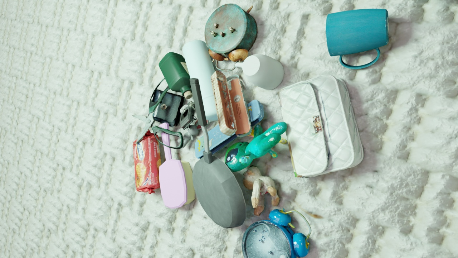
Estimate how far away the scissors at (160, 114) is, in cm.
88.1
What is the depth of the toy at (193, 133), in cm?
86.2
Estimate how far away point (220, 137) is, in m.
0.77
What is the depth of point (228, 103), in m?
0.73
